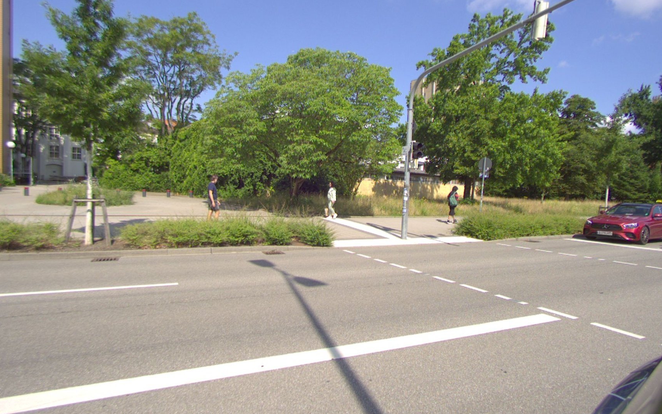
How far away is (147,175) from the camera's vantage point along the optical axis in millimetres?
37652

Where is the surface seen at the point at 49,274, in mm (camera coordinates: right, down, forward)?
(-4832, 1118, 6377)

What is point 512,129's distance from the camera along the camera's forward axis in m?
29.0

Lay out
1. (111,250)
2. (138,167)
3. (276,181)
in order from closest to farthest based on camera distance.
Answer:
(111,250) → (276,181) → (138,167)

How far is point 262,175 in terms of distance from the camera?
1103 inches

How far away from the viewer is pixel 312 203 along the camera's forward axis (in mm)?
21145

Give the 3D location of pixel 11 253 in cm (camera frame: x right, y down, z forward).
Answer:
(-663, 92, 766)

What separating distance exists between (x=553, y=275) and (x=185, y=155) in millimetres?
27961

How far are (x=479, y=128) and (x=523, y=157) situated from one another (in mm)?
4333

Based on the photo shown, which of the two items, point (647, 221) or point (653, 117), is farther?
point (653, 117)

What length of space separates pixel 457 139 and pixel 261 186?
1409cm

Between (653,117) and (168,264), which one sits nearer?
(168,264)

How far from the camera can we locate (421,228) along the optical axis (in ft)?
50.9

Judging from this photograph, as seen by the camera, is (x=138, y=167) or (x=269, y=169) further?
(x=138, y=167)

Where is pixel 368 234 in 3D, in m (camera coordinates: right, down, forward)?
(1.29, 0.91, 13.33)

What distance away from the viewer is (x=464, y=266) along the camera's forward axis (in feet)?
27.7

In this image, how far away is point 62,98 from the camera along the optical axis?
25.6 ft

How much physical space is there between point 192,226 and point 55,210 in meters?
9.34

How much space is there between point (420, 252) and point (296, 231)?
351cm

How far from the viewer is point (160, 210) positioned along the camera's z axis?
672 inches

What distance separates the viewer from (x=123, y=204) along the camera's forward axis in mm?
18956

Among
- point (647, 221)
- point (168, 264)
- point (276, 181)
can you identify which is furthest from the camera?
point (276, 181)

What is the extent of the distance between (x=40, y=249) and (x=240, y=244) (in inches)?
173
